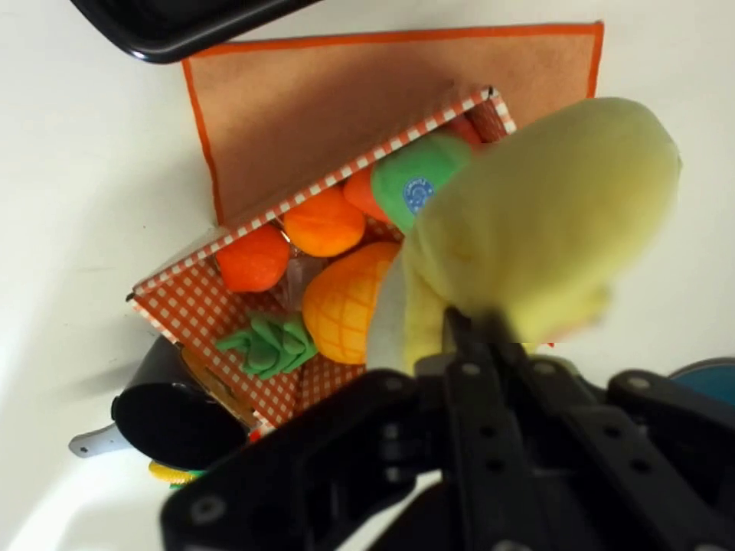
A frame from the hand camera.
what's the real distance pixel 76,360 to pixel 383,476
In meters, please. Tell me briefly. It's about 0.51 meters.
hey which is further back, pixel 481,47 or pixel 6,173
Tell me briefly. The farther one is pixel 6,173.
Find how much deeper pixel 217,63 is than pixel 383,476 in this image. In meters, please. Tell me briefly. It's 0.25 meters deeper.
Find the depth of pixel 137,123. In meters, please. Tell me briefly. 0.40 meters or so.
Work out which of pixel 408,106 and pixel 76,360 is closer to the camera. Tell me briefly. Pixel 408,106 is closer to the camera.
